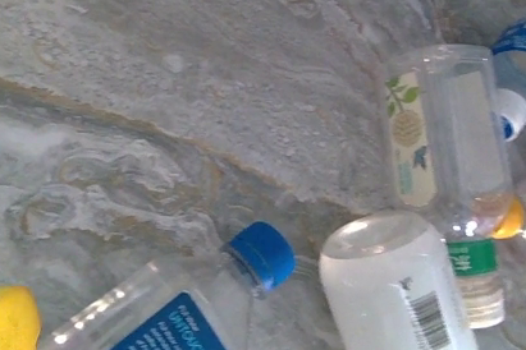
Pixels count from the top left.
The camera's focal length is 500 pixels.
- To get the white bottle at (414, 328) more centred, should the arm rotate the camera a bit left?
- No
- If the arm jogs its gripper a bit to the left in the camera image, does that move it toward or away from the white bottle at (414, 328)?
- Away from
